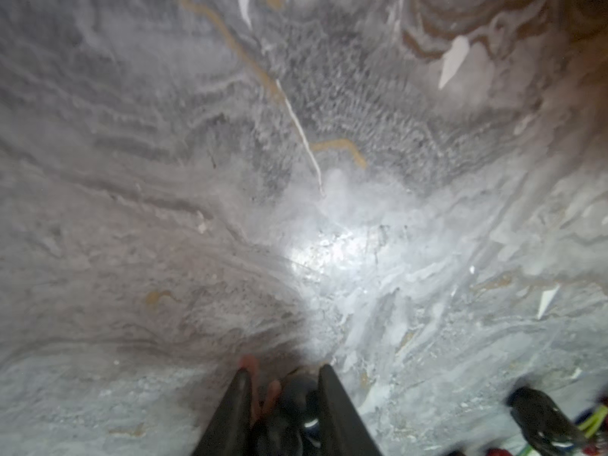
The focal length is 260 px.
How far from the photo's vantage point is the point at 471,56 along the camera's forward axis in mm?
82

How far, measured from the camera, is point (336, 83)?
0.241 ft

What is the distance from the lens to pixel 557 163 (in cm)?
10.9

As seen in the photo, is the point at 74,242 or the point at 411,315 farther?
the point at 411,315

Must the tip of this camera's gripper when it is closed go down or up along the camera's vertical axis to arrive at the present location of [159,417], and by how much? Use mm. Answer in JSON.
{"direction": "down", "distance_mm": 19}

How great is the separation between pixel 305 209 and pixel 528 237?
10.5 cm

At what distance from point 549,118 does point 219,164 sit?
0.116m

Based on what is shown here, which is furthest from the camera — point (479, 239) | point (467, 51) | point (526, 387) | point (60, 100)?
point (526, 387)

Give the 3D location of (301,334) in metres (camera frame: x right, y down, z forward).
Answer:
(-0.001, 0.041, 0.104)

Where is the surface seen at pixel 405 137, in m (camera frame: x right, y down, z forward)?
(0.032, -0.027, 0.086)

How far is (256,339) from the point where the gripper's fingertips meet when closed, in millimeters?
17

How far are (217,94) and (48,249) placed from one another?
61 mm

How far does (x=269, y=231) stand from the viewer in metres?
0.083

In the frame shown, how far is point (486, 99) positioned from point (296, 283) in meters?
0.085

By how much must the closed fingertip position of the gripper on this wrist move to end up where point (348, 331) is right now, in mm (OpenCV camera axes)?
(27, -11, 18)

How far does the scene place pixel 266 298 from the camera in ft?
0.303

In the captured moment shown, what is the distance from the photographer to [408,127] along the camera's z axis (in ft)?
0.278

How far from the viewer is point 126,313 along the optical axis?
0.259ft

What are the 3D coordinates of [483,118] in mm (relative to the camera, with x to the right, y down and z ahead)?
(59, -34, 92)

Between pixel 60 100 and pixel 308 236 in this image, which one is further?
pixel 308 236

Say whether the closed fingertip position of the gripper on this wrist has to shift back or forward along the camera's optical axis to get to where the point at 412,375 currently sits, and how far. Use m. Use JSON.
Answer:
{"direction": "forward", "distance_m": 0.043}

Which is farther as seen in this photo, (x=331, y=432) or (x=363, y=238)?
(x=363, y=238)

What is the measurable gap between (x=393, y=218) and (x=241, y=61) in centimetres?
6.8

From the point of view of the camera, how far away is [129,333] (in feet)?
0.268

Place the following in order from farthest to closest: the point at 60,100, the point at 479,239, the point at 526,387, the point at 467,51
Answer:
1. the point at 526,387
2. the point at 479,239
3. the point at 467,51
4. the point at 60,100

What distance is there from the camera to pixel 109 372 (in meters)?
0.084

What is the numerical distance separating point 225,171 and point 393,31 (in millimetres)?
58
